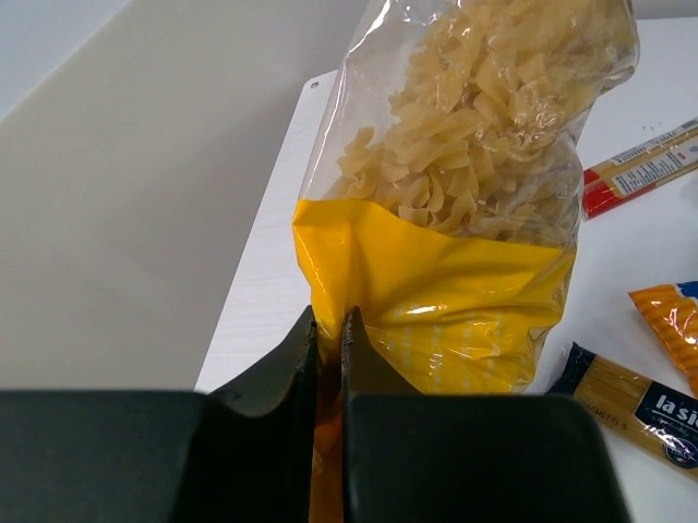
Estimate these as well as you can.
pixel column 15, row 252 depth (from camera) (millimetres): 434
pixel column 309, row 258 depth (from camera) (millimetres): 123
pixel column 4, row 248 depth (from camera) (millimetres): 427
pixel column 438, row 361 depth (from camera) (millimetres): 144
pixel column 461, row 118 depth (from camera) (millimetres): 130
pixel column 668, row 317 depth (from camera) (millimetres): 498
